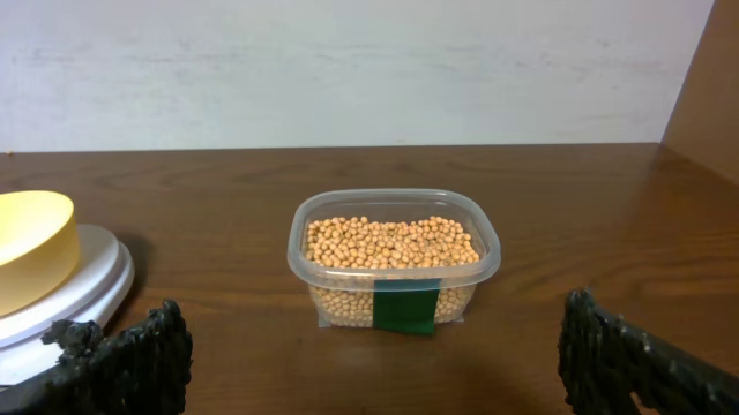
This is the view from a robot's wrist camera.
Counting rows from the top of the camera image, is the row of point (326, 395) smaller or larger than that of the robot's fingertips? Larger.
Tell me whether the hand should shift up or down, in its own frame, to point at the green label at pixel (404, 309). down
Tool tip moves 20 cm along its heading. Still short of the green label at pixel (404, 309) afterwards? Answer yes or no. No.
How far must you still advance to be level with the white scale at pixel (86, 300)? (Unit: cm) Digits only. 15.3
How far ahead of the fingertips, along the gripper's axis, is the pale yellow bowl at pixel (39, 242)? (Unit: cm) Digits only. 14.9
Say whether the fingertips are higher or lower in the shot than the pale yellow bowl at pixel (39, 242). Lower.
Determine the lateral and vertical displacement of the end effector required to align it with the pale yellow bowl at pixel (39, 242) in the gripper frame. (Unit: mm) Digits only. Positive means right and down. -227, 59
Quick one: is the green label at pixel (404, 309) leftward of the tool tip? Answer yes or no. No.
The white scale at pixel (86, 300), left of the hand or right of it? left
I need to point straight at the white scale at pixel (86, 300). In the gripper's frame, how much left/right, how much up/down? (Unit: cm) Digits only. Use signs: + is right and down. -21.4, 11.2
